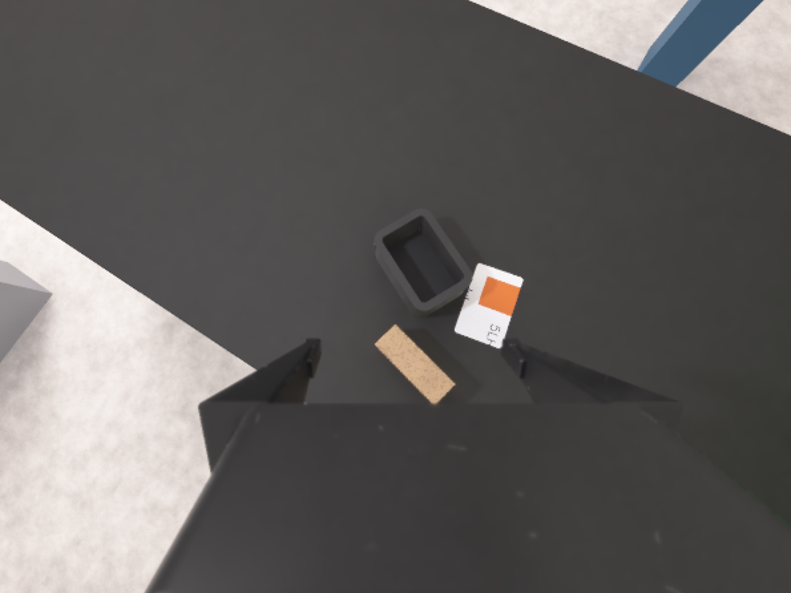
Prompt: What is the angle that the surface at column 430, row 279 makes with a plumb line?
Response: 90 degrees

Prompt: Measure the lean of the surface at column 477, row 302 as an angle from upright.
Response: 90 degrees

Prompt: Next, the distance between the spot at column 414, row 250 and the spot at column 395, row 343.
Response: 12.2 cm

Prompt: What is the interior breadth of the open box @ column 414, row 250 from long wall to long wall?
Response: 5.2 cm

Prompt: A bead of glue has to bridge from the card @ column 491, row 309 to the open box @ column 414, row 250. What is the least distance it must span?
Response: 0.6 cm

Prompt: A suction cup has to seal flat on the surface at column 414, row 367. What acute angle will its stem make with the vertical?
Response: 0 degrees

